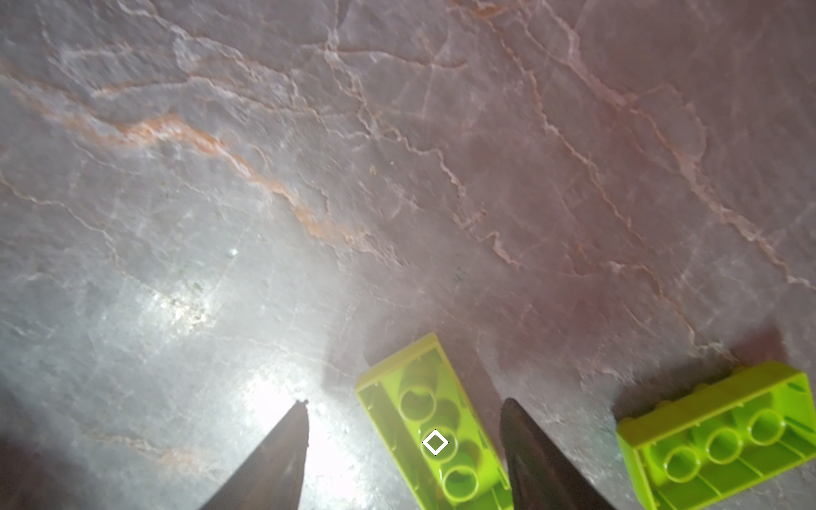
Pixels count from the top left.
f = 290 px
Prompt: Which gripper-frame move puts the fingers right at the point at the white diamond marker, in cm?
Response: right: 1.2 cm, then down: 1.5 cm, then forward: 0.2 cm

